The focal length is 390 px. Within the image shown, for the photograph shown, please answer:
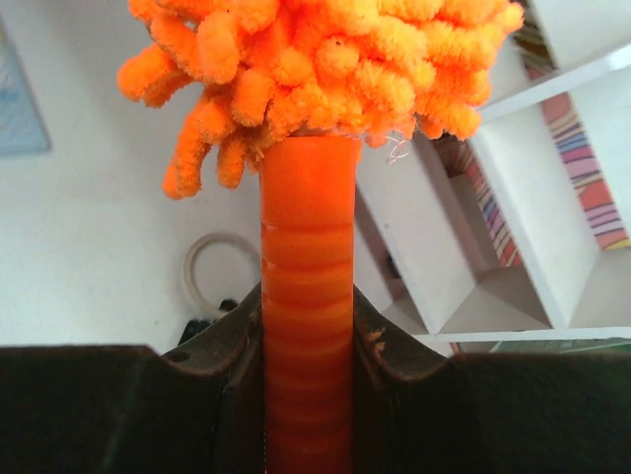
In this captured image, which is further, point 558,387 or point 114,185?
point 114,185

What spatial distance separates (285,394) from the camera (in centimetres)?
9.5

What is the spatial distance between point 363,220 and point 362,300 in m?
0.450

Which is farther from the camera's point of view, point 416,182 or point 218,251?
point 416,182

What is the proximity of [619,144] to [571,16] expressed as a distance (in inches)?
4.75

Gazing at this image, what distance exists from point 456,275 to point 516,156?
0.173 m

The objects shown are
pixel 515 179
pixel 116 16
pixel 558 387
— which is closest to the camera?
pixel 558 387

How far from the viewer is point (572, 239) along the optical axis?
1.203ft

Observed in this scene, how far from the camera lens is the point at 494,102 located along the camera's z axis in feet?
0.982

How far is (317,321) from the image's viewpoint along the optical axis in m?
0.092

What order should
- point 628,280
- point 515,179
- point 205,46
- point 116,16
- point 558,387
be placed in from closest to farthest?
point 558,387 → point 205,46 → point 515,179 → point 628,280 → point 116,16

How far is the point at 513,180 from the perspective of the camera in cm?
31.4

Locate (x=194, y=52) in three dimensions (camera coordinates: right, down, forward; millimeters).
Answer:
(-23, -37, 76)

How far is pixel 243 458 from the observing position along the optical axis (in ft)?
0.234

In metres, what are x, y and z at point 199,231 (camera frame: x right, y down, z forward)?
(-0.119, -0.010, 0.405)

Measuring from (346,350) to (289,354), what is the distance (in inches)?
0.56

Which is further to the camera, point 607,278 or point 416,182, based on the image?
point 416,182

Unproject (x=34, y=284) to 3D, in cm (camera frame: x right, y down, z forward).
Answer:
(-22.4, 3.5, 30.9)

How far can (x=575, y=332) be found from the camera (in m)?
0.315

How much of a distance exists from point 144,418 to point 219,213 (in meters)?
0.401

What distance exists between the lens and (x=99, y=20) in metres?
0.388

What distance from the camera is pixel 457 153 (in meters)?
0.748

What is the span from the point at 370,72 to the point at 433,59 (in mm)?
14
